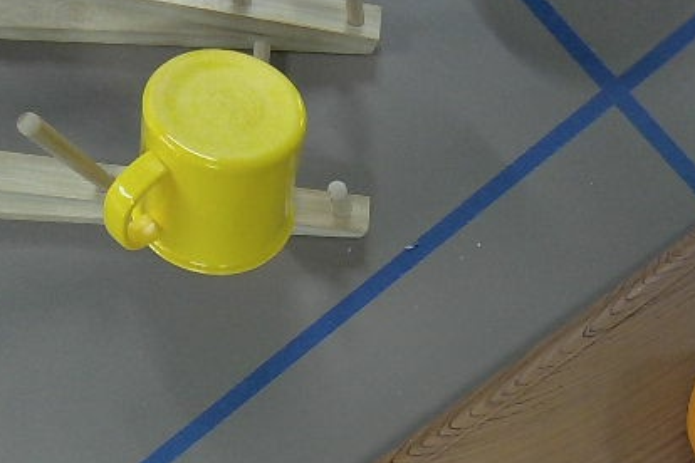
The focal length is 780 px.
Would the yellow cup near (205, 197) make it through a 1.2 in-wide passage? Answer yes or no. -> no
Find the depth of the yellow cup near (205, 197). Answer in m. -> Close to 0.31 m.
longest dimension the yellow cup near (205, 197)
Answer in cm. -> My estimate is 9 cm.
